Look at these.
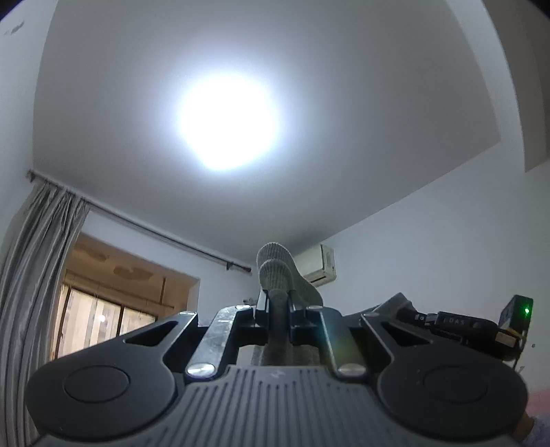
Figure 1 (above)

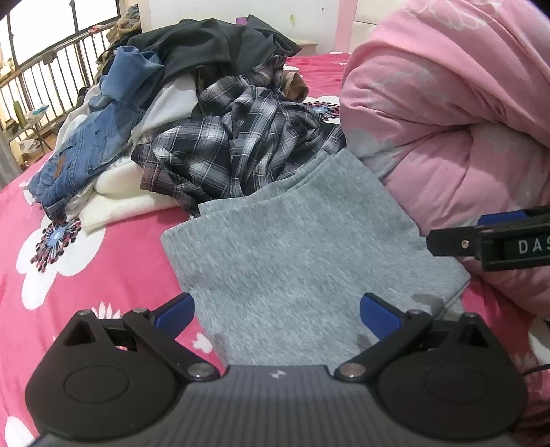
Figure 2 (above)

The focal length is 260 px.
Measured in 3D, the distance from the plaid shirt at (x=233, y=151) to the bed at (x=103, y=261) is 0.23 meters.
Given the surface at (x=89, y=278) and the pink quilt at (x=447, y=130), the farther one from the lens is the surface at (x=89, y=278).
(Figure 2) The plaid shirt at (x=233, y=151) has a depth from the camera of 0.32 meters.
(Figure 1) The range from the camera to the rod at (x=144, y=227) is 2.08 meters.
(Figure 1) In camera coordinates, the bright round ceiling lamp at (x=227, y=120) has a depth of 1.29 meters.
